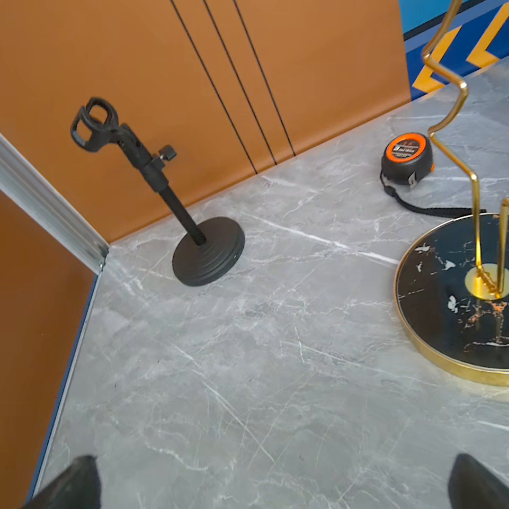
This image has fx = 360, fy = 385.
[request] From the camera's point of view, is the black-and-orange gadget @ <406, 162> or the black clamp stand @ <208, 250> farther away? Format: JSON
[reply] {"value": "black clamp stand"}
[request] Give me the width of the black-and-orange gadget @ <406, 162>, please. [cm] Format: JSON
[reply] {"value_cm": 5.8}
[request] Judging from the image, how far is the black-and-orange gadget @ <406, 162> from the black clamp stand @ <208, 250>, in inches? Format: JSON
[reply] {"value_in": 10.5}
